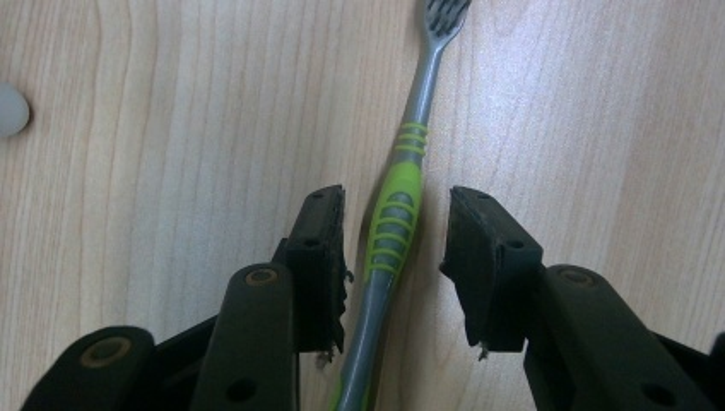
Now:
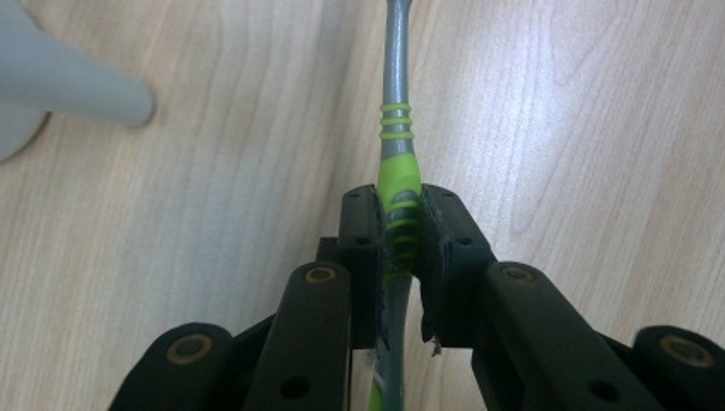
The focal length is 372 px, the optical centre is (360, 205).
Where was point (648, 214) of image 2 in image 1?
[623, 179]
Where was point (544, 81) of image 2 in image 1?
[483, 32]
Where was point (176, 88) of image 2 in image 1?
[56, 87]
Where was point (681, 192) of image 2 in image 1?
[659, 149]
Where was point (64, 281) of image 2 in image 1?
out of view
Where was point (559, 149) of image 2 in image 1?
[509, 112]
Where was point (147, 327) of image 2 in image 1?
hidden
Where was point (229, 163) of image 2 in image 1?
[128, 168]
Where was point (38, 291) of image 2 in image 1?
out of view
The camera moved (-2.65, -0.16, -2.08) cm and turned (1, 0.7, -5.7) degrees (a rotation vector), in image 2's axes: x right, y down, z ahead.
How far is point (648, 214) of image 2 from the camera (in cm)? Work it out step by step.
In image 1: (623, 179)
Lens distortion: small
Corrected for the turn = (623, 179) rotated by (-1, -0.7, 5.7) degrees = (617, 211)
Shift in x = 617 - 648 = -31 px
Pixels from centre = 617 - 360 = 257 px
Depth = (focal length * move right - pixels from centre * move ahead) / shift = (372 * (-2.65) - 257 * (-2.08)) / (-31) = (-985.8 - (-534.56)) / (-31) = -451.24 / (-31) = 14.6 cm
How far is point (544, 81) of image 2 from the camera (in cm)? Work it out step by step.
In image 1: (483, 32)
Lens distortion: small
Corrected for the turn = (483, 32) rotated by (-1, -0.7, 5.7) degrees = (493, 53)
Shift in x = 493 - 544 = -51 px
Pixels from centre = 493 - 360 = 133 px
Depth = (focal length * move right - pixels from centre * move ahead) / shift = (372 * (-2.65) - 133 * (-2.08)) / (-51) = (-985.8 - (-276.64)) / (-51) = -709.16 / (-51) = 13.9 cm
